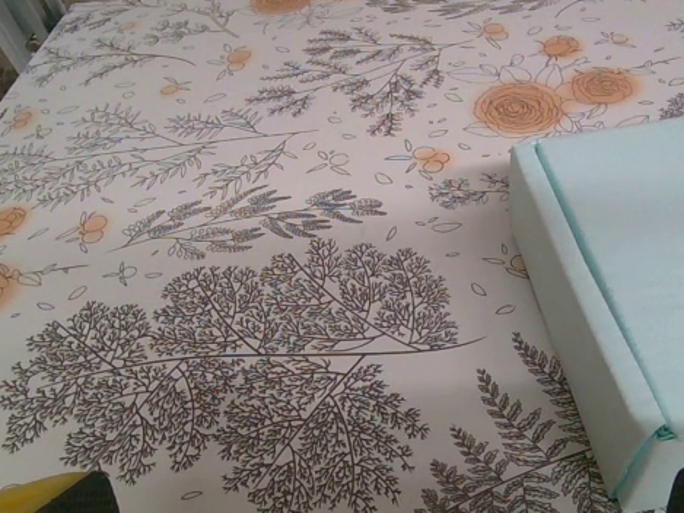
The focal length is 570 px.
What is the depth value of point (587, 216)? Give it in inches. Somewhere near 6.1 inches.
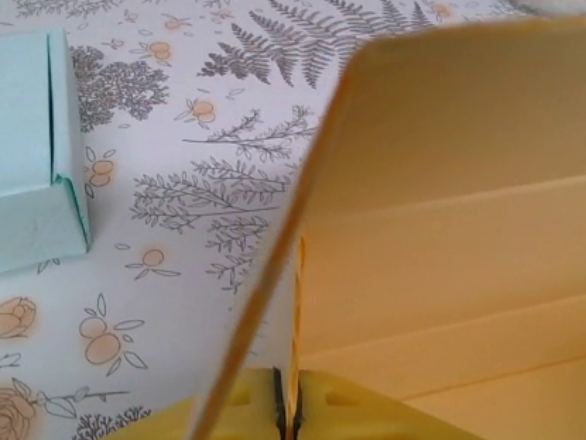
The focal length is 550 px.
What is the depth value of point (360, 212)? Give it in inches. Somewhere near 3.9 inches.
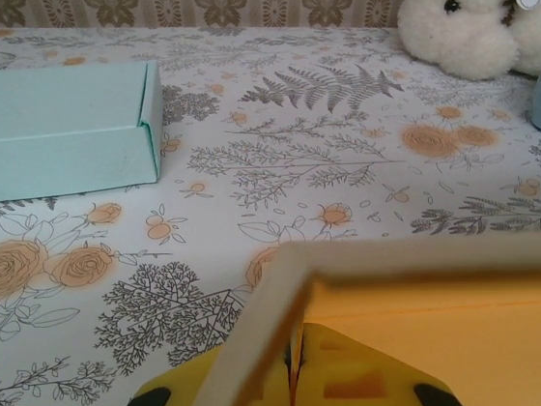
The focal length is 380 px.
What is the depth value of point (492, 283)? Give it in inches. Somewhere near 6.6 inches.
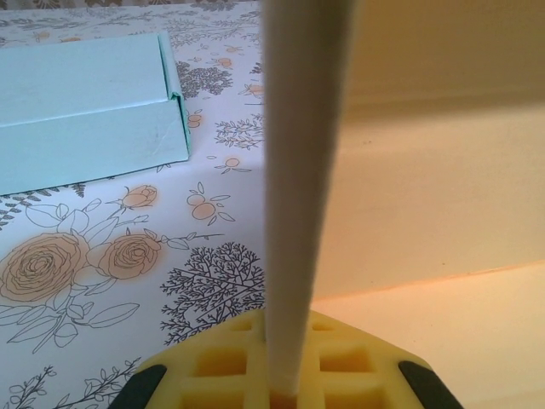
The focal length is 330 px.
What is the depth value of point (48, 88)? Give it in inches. Somewhere near 7.3 inches.
